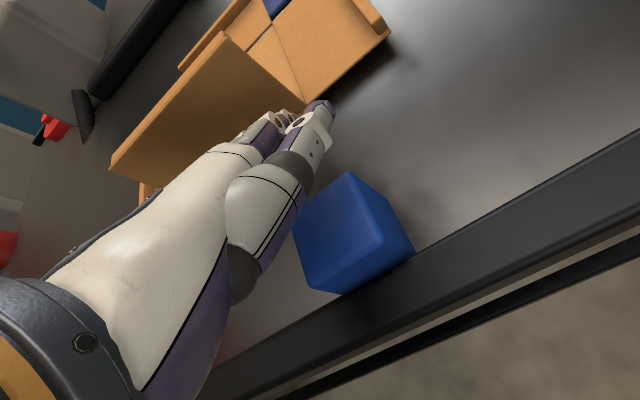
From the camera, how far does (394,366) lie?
101.0 cm

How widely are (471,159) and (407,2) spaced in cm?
16.0

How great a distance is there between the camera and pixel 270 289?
25.5 cm

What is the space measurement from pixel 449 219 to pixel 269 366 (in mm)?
140

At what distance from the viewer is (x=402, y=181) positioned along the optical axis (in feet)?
0.707

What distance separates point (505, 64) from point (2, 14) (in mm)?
852

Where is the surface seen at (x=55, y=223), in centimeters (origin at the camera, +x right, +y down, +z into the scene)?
(-55.8, 5.0, 68.8)

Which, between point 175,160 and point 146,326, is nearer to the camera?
point 146,326

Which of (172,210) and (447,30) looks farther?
(447,30)

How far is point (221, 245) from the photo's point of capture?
9.2 cm

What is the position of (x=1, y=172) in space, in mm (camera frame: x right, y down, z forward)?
(-1448, -125, 1484)

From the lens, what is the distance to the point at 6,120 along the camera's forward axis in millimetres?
2573

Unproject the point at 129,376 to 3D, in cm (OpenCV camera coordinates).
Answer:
(-3.6, 3.4, 6.2)

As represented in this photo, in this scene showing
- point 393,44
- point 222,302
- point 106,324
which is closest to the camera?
point 106,324

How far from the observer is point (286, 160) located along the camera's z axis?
4.84 inches

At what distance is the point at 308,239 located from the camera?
0.181 meters

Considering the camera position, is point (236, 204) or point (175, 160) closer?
point (236, 204)

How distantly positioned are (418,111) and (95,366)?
0.723 feet

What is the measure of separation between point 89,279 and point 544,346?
101.9 centimetres

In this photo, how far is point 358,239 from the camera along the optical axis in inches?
6.36

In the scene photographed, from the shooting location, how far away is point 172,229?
0.274 feet

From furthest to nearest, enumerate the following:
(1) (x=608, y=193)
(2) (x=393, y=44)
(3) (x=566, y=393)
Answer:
(3) (x=566, y=393), (2) (x=393, y=44), (1) (x=608, y=193)

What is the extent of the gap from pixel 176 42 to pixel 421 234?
60.7cm
